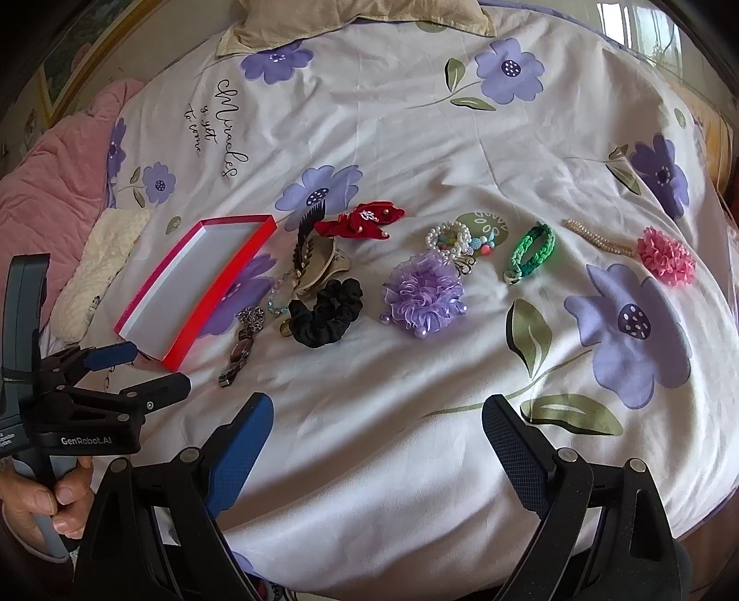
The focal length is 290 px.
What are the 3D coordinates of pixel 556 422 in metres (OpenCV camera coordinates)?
(0.132, 0.077, 0.167)

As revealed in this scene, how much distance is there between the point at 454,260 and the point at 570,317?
5.35 inches

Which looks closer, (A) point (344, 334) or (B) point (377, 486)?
(B) point (377, 486)

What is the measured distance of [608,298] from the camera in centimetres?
21.8

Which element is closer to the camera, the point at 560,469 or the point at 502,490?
the point at 560,469

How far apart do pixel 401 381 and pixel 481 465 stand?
8.5 centimetres

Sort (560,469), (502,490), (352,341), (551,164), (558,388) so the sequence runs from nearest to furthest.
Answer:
1. (560,469)
2. (502,490)
3. (558,388)
4. (352,341)
5. (551,164)

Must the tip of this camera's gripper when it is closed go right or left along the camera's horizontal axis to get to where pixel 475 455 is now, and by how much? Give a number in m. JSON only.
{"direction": "right", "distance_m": 0.065}

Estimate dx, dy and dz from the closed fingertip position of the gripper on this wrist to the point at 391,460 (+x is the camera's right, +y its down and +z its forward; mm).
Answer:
(10, 54, 35)

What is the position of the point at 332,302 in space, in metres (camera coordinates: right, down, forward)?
(-0.042, -0.014, 0.282)

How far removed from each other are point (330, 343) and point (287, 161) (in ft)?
1.487

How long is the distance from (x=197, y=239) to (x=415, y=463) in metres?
0.562

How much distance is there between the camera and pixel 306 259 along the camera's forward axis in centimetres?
33.3

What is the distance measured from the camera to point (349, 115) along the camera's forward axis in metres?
0.480

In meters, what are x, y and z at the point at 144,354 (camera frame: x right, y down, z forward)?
(-0.319, 0.052, 0.297)

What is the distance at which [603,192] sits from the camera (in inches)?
13.59

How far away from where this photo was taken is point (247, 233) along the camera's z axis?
44.4 centimetres

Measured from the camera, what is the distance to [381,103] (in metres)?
0.463

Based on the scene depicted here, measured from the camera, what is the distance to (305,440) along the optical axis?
188mm

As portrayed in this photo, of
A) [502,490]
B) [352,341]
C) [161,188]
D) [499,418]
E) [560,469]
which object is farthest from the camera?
[161,188]

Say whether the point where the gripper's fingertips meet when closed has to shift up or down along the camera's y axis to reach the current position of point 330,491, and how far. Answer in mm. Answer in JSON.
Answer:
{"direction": "down", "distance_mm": 75}

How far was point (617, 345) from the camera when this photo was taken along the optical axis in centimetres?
18.8

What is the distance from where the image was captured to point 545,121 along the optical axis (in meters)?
0.406

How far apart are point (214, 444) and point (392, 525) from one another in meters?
0.136

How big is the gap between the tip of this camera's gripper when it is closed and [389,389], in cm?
7.9

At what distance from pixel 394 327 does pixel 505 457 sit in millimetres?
183

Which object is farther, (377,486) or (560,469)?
(377,486)
